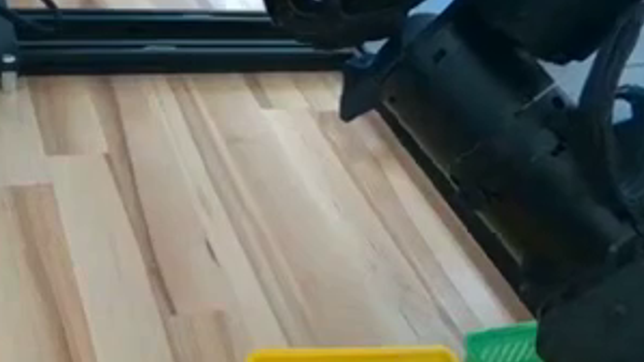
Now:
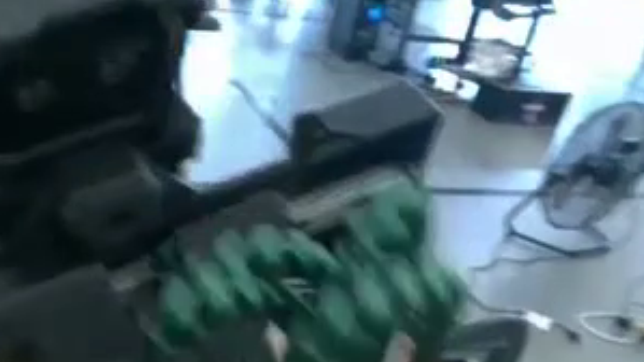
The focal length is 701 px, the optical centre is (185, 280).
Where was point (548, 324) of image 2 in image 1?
hidden
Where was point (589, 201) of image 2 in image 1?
out of view
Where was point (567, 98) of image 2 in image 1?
out of view
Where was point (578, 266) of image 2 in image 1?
hidden
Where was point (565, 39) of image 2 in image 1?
out of view
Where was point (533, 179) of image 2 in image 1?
out of view
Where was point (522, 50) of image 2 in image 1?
out of view
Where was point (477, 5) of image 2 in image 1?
out of view
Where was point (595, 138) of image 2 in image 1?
out of view
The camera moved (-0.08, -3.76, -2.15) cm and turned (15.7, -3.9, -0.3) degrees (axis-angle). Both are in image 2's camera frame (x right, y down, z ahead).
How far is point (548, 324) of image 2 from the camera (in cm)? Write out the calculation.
Match in image 1: hidden, so can't triangulate
Depth by eye ≈ 233.6 cm
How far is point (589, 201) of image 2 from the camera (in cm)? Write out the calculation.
Match in image 1: out of view, so can't triangulate
Depth by eye ≈ 282.8 cm
